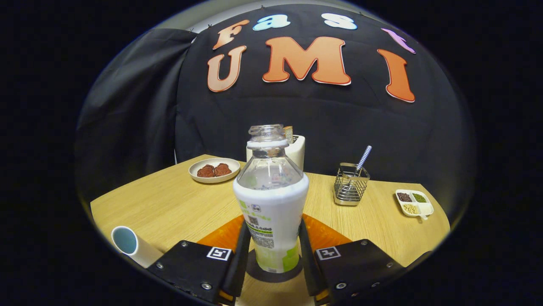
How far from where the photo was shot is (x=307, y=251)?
0.249 feet

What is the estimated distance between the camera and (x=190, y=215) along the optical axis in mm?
256

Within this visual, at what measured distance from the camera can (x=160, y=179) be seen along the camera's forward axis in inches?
15.76

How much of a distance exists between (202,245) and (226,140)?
2.142 feet

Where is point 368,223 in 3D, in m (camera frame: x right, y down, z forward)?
(0.202, 0.162, 0.218)

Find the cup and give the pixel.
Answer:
[127, 243]

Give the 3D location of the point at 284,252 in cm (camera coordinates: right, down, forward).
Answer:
(0.9, 10.8, 10.8)

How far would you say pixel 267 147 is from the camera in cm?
9.3

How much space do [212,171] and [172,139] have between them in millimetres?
679

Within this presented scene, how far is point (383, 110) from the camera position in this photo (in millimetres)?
340

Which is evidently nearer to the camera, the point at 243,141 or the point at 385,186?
the point at 385,186

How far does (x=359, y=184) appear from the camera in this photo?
0.291m

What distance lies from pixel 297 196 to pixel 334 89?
454 mm

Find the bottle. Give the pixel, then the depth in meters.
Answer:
(271, 204), 0.083 meters

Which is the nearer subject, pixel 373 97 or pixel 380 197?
pixel 380 197

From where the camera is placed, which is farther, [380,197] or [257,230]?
[380,197]

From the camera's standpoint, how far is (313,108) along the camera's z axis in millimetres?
437

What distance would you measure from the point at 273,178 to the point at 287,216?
3.5 centimetres

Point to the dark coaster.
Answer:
[273, 272]

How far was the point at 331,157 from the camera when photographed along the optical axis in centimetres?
47.8

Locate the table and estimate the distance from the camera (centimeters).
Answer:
(169, 204), 28.4 centimeters
